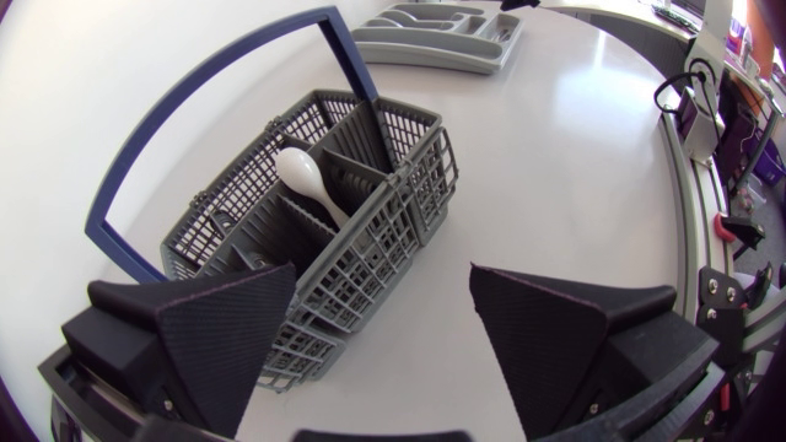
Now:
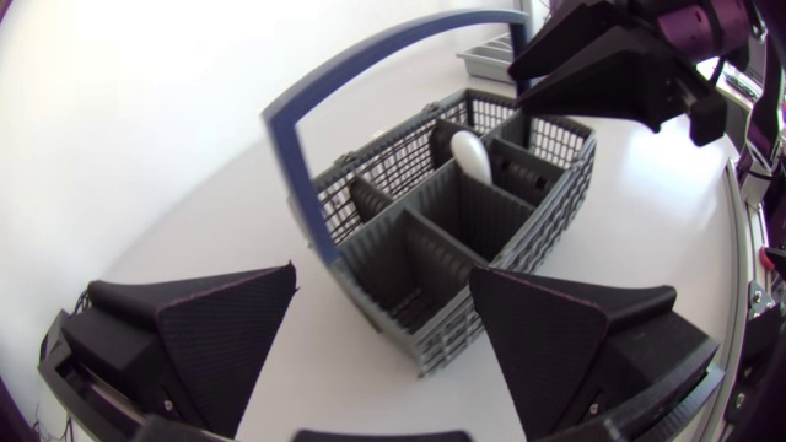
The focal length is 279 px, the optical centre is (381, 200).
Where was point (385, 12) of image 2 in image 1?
[260, 14]
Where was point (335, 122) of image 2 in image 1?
[219, 148]
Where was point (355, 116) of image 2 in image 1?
[236, 137]
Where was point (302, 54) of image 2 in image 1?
hidden
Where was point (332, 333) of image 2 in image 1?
hidden
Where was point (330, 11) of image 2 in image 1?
[201, 30]
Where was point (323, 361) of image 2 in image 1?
hidden
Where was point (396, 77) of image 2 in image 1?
[278, 81]
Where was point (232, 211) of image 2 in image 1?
hidden
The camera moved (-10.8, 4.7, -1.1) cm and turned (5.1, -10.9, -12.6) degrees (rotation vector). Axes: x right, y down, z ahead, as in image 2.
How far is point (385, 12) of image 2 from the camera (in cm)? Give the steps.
In image 1: (260, 14)
Lens distortion: too large to triangulate
Estimated depth ≈ 67.8 cm
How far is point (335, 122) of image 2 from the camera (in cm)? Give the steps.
In image 1: (219, 148)
Lens distortion: too large to triangulate
Estimated depth ≈ 56.5 cm
